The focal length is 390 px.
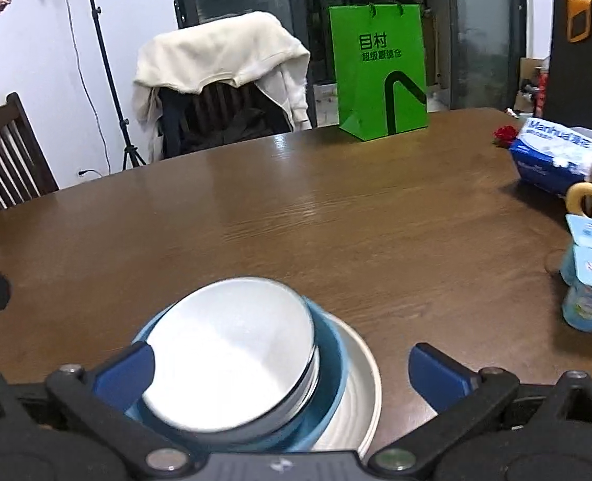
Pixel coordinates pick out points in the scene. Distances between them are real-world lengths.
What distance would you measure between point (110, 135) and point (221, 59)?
0.77 m

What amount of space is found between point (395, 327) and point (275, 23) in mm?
1360

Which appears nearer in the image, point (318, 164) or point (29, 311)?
point (29, 311)

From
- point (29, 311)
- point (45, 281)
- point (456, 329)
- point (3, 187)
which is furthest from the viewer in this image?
point (3, 187)

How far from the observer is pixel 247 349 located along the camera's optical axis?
0.760ft

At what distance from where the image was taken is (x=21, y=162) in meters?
1.01

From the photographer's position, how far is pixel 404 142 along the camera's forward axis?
739 millimetres

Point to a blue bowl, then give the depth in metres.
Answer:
(329, 379), 0.225 metres

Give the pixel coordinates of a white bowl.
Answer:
[230, 347]

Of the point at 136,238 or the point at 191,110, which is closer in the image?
the point at 136,238

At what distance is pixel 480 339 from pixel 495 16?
273.1 cm

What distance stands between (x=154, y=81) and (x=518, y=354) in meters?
1.37

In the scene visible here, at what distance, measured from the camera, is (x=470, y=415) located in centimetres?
6.7

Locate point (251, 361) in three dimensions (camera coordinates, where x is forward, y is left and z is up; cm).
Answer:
(22.4, 2.6, -7.2)

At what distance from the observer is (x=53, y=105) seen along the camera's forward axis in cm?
137.0

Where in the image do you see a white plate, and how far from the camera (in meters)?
(363,379), 0.289 meters

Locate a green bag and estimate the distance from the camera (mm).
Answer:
[379,70], 699 mm

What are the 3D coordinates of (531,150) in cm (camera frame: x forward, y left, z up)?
(50.4, -35.7, 13.8)

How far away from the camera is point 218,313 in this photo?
0.839ft

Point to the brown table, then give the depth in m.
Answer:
(334, 217), 0.540 m

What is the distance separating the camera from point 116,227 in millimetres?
590

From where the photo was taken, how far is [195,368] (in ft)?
0.74
